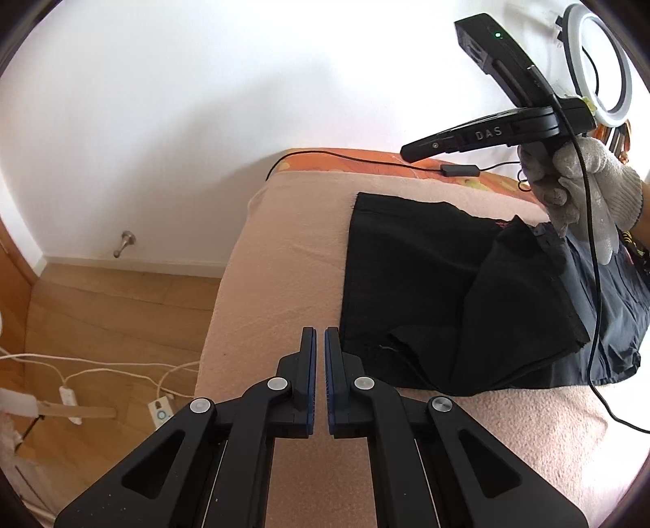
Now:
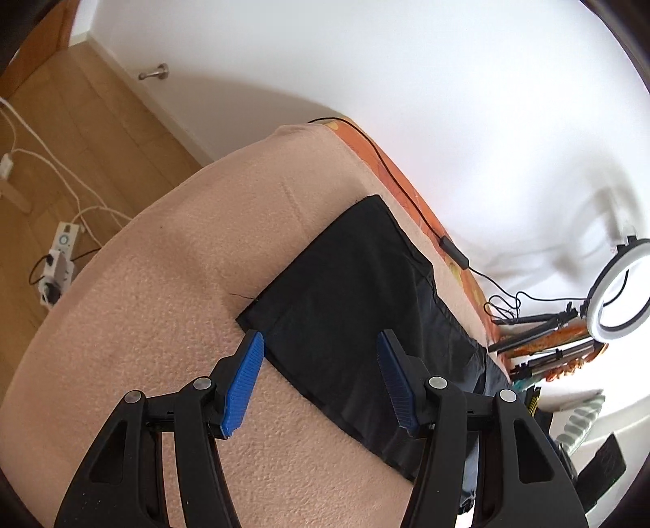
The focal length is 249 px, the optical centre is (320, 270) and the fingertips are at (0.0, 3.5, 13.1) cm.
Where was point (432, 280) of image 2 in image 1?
[461, 211]
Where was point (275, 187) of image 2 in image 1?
[286, 253]
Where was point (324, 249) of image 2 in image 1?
[359, 264]
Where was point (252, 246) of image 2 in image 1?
[304, 315]
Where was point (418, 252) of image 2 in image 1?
[429, 204]
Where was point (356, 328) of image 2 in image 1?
[436, 309]
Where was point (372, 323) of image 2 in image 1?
[444, 290]
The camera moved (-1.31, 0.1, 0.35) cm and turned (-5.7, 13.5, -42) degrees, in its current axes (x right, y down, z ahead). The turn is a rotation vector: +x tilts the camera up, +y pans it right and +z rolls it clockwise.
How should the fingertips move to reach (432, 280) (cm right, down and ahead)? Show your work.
In image 1: (461, 211)
Lens distortion: too large to triangulate
Estimated depth ≈ 26.4 cm
Right of the camera ≈ 12.9 cm
Down from the camera ≈ 1.1 cm
Offset = (right, down, depth) − fingertips = (12.9, 1.1, 26.4) − (0.0, 3.5, 13.1) = (12.9, -2.4, 13.3) cm
Between the fingers? no
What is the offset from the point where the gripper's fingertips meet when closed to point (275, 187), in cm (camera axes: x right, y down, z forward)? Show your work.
In image 1: (286, 253)
Lens distortion: too large to triangulate
Estimated depth ≈ 19.3 cm
Right of the camera ≈ -3.7 cm
Down from the camera ≈ -6.7 cm
Offset = (right, down, depth) − fingertips = (-3.7, -6.7, 19.3) − (0.0, 3.5, 13.1) = (-3.7, -10.2, 6.2) cm
Between the fingers? no
